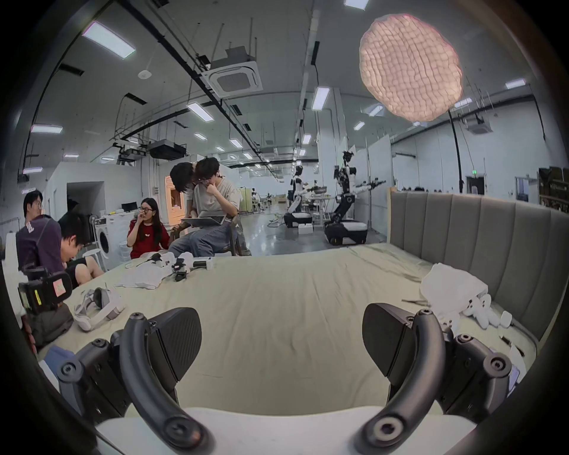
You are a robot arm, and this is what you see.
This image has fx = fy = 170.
Which would the camera see as farther away: point (240, 116) or point (407, 314)? Tell me briefly.
Point (240, 116), I'd say.
Could you estimate how far point (276, 159) is from the camera? Tell me briefly.
Roughly 7.41 metres from the viewpoint.
how far apart point (277, 234) and point (407, 314)
Tell me briefly.
Best guess: 3.64 metres.
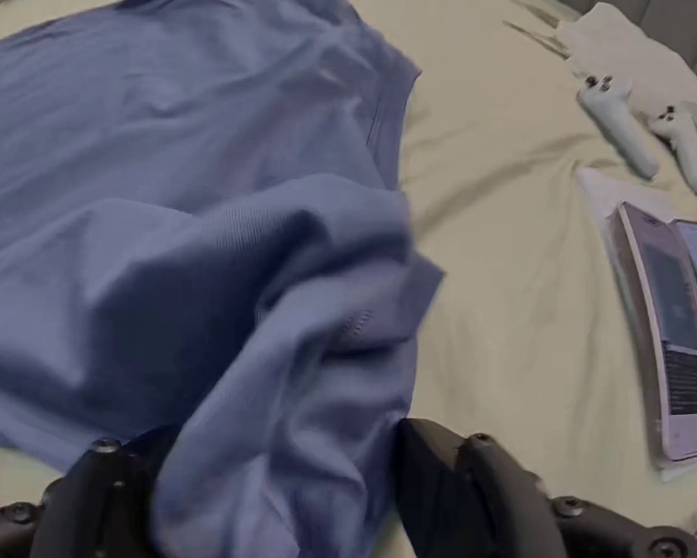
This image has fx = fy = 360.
Which would the camera see as farther away: point (156, 508) or point (318, 496)? Tell me briefly.
Point (318, 496), I'd say.
Could you estimate how far point (152, 528) is from the camera? Tell me briefly.
Roughly 0.07 metres from the viewpoint.
how far apart point (226, 473) and point (455, 512)
Tell me briefly.
Best guess: 0.06 metres.
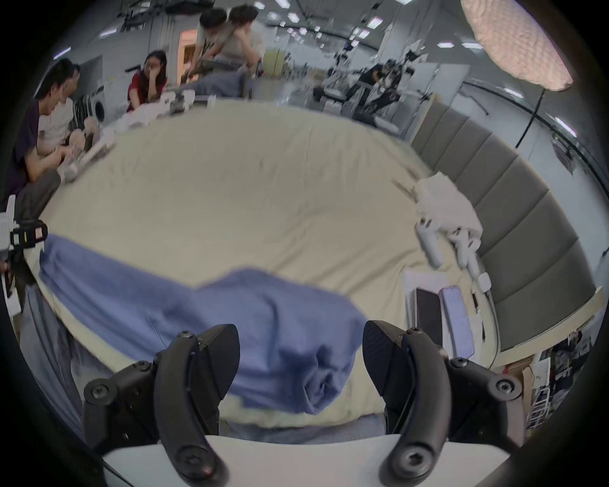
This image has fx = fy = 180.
Which would the camera see as farther away: point (347, 115) or point (434, 332)? Tell me briefly.
Point (347, 115), I'd say.
Could you estimate how far point (316, 222) is from the camera? Tell me briefly.
Roughly 0.33 metres from the viewpoint.
how far apart point (316, 222) and point (434, 332)
Tell me briefly.
Best guess: 0.30 metres.
